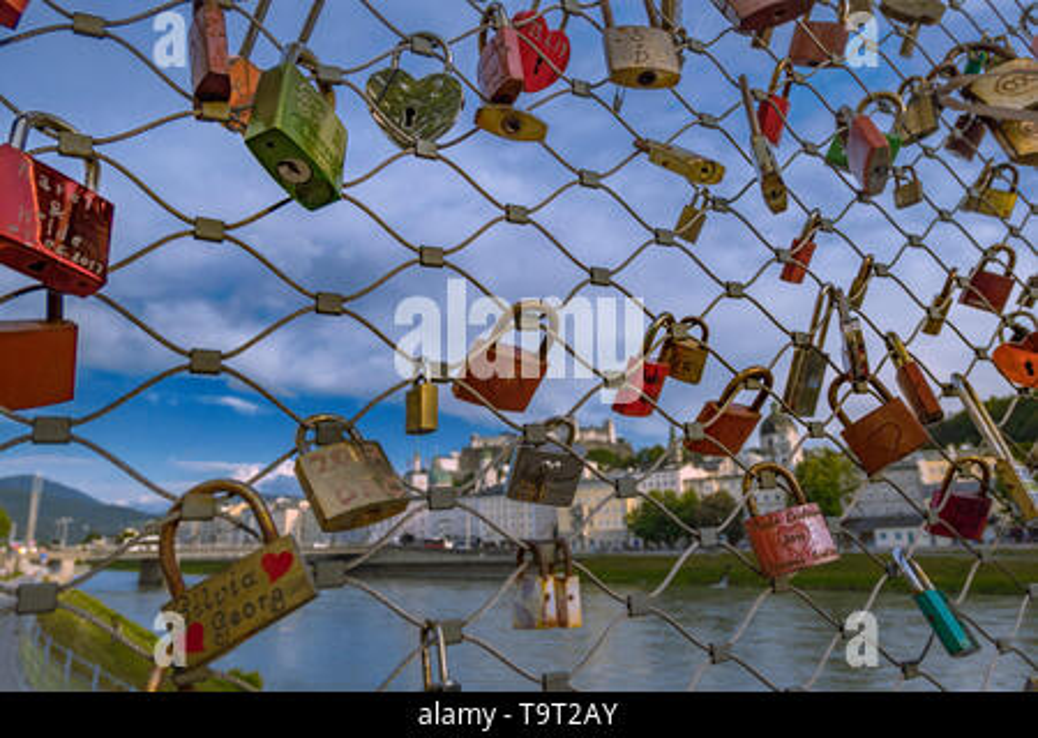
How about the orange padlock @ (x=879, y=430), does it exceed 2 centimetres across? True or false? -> True
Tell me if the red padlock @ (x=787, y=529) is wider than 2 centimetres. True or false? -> True
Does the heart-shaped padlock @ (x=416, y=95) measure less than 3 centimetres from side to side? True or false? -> False
